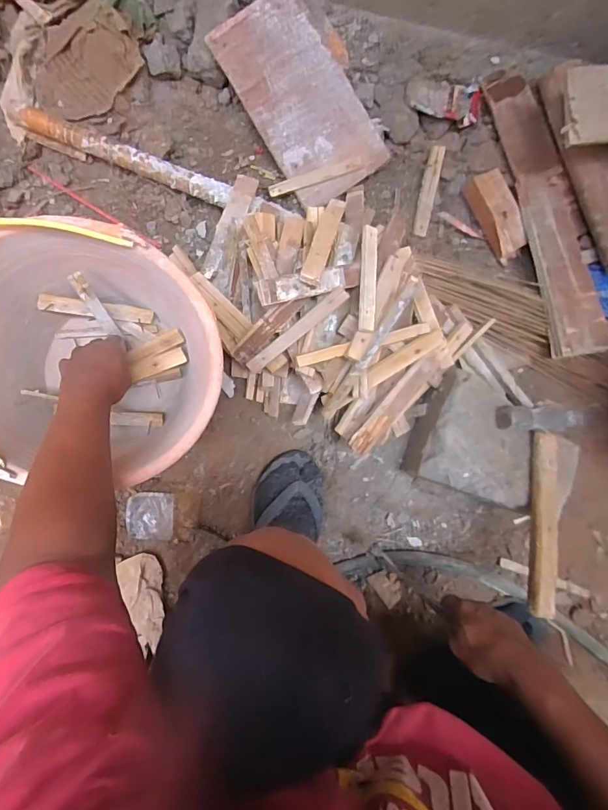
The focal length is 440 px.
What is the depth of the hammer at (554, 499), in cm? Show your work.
Opposite edges: (590, 409), (536, 616)
Actual span across the view ≈ 29.0 cm
Span in pixels = √((590 - 536)² + (616 - 409)²) = 214 px
Depth = focal length × actual span / span in pixels = 440 × 29.0 / 214 = 59.6 cm
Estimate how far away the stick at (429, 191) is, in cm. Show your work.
Opposite edges: (438, 144), (418, 237)
Actual span across the view ≈ 16.0 cm
Span in pixels = √((438 - 418)² + (237 - 144)²) = 95 px
Depth = focal length × actual span / span in pixels = 440 × 16.0 / 95 = 74.1 cm
